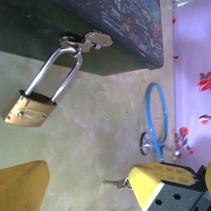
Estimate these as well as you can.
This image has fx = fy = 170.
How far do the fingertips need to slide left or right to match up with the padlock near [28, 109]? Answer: 0.073 meters left, approximately.
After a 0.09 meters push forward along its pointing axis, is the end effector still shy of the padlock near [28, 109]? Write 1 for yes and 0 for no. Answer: 0
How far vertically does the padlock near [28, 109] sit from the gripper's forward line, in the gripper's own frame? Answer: That's 0.008 meters up, gripper frame.
